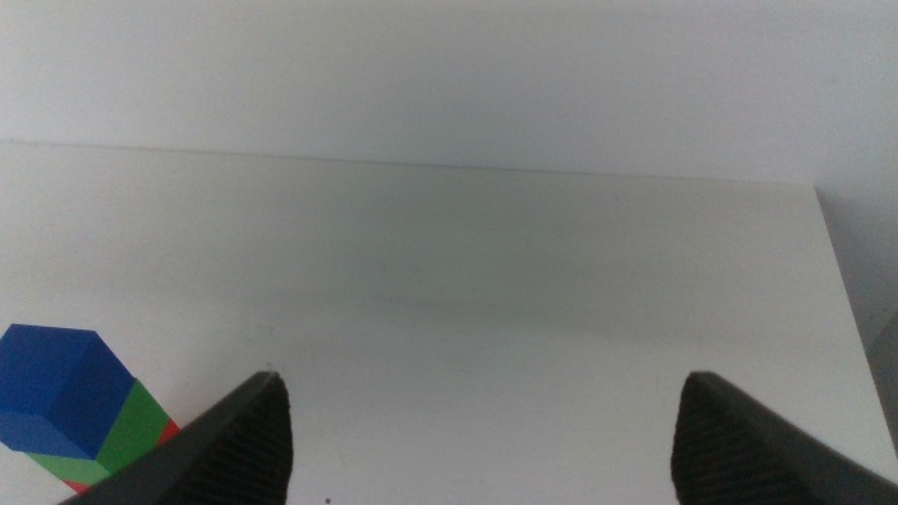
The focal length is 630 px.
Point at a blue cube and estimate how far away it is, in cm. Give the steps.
Pixel: (66, 380)
Endpoints: (59, 454), (69, 330)
Span in the image = √((69 − 59)² + (454 − 330)²) = 124 px
Physical span ≈ 6.7 cm
Depth = focal length × physical span ÷ span in the image = 630 × 6.7 ÷ 124 = 34.0 cm
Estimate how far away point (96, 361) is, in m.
0.343
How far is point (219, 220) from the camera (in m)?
0.623
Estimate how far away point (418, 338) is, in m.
0.510
